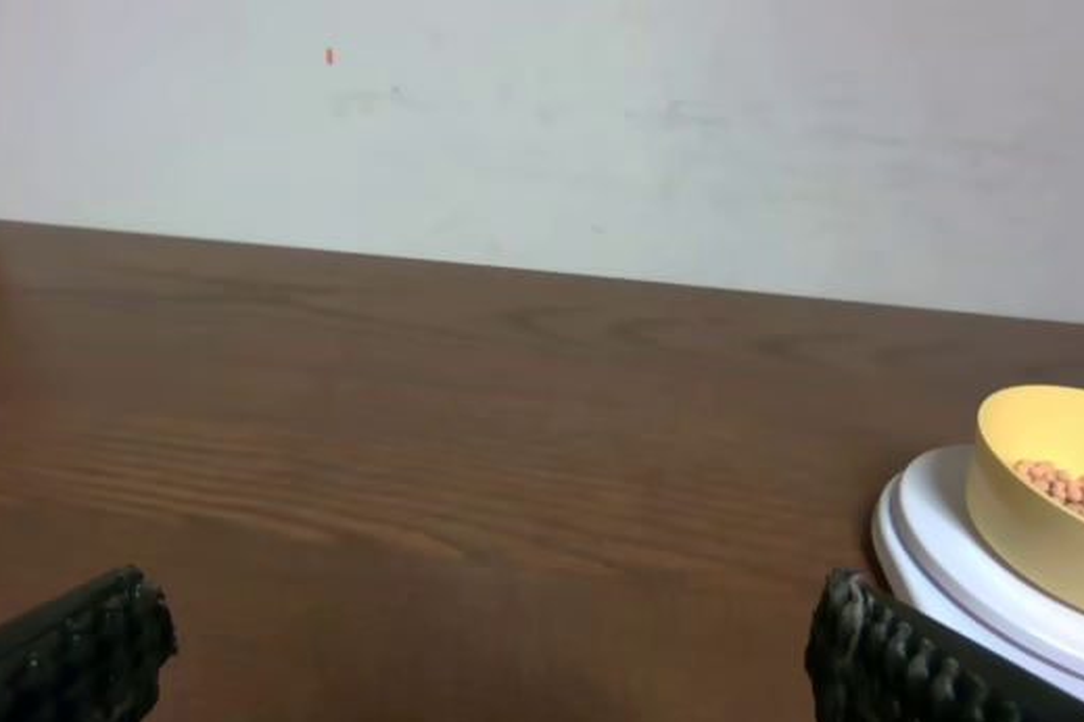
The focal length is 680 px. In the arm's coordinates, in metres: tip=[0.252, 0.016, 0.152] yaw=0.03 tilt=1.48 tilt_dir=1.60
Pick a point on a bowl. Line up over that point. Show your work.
Bowl: pixel (1078, 428)
Where the gripper would land: below the picture
Error right in the picture ≈ 0.284 m
Error up in the picture ≈ 0.200 m
Picture right, in the arm's axes = (cos(yaw), sin(yaw)) = (cos(0.03), sin(0.03)) = (1.000, 0.030)
Picture up, in the arm's axes = (-sin(yaw), cos(yaw)) = (-0.030, 1.000)
Move = error right × picture right + error up × picture up = 0.284 × (1.000, 0.030) + 0.200 × (-0.030, 1.000) = (0.278, 0.209) m
Target = tip + move = (0.252, 0.016) + (0.278, 0.209) = (0.530, 0.225) m
Distance to move = √(0.278² + 0.209²) = 0.348 m
Lined up already (within 0.02 m)? 0.348 ≥ 0.02, so no
